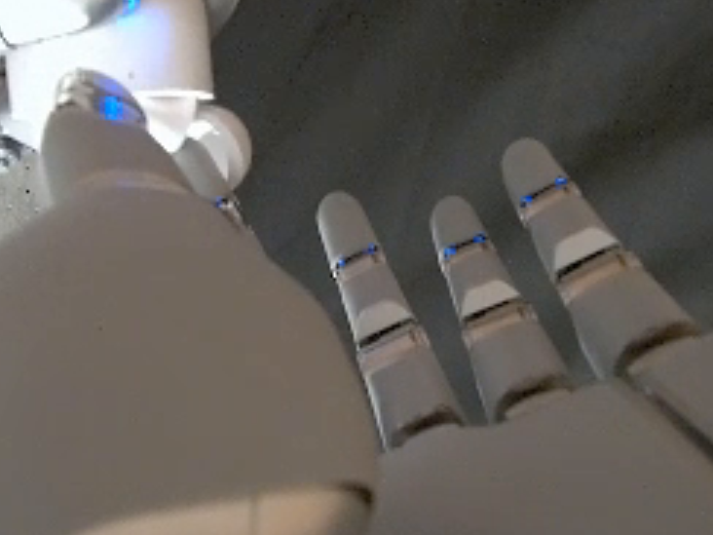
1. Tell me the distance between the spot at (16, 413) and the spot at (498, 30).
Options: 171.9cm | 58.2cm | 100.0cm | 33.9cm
58.2cm
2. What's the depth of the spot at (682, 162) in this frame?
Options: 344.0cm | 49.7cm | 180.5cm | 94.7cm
49.7cm
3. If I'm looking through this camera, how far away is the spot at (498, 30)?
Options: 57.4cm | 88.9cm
57.4cm
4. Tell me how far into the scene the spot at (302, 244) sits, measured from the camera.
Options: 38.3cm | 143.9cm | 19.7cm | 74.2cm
74.2cm
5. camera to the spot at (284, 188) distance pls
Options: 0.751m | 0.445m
0.751m
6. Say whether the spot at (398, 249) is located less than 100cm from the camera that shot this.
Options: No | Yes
Yes
